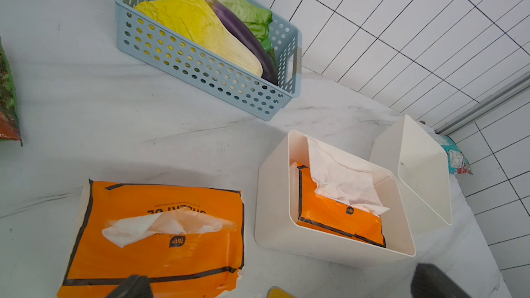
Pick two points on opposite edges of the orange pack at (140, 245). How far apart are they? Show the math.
Physical span ≈ 14.0 cm
Endpoints: (74, 245), (243, 245)
Span in pixels = 243 − 74 = 169 px
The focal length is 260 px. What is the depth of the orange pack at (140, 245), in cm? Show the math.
Distance from the camera = focal length × physical span / span in pixels = 260 × 14.0 / 169 = 21.5 cm
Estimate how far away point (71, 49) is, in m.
0.354
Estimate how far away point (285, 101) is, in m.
0.432
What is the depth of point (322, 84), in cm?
65.1
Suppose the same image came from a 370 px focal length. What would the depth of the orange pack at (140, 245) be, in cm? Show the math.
Distance from the camera = focal length × physical span / span in pixels = 370 × 14.0 / 169 = 30.7 cm
